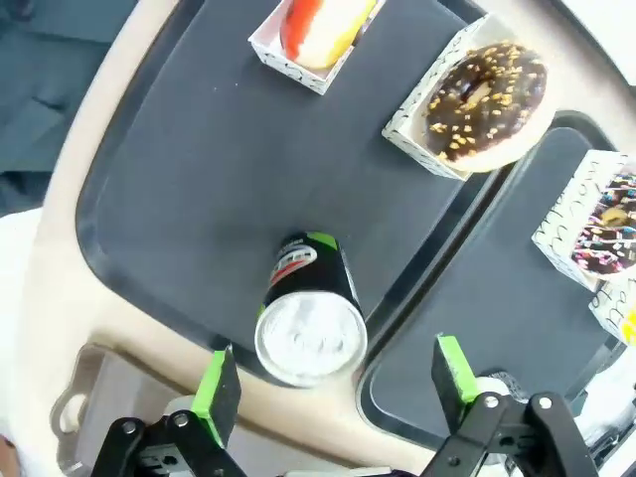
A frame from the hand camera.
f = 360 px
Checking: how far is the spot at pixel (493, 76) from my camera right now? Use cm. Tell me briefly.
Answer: 16.5 centimetres from the camera.
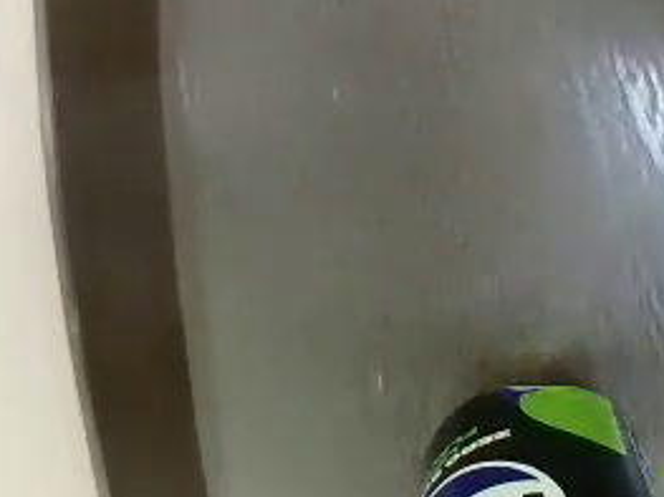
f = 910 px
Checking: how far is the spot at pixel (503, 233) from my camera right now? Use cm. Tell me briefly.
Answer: 20.5 centimetres from the camera.
